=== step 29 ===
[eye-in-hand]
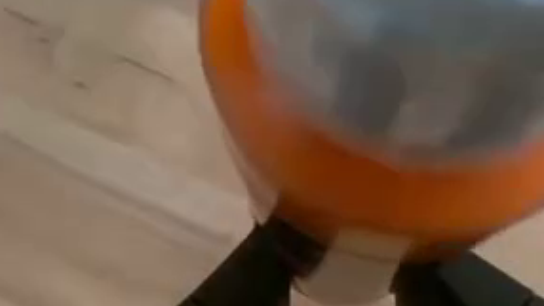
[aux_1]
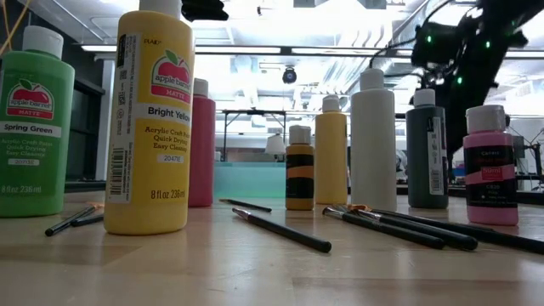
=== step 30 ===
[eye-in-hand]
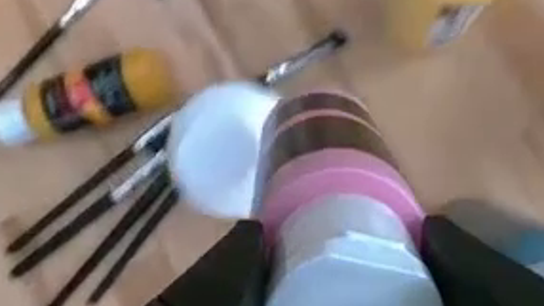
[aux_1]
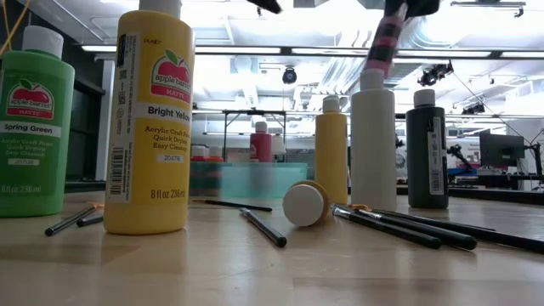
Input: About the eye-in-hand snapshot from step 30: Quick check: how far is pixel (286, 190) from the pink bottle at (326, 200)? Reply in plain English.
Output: Measured point to point, pixel (286, 190) and the pink bottle at (326, 200) are 9 millimeters apart.
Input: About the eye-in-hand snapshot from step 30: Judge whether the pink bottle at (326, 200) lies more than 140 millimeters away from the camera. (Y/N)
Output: N
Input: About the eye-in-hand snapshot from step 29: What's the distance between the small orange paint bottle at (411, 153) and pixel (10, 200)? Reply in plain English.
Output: Pixel (10, 200) lies at a distance from the small orange paint bottle at (411, 153) of about 174 millimeters.
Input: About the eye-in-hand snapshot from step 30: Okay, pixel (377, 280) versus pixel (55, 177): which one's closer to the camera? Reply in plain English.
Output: Between pixel (377, 280) and pixel (55, 177), the lens is nearest to pixel (377, 280).
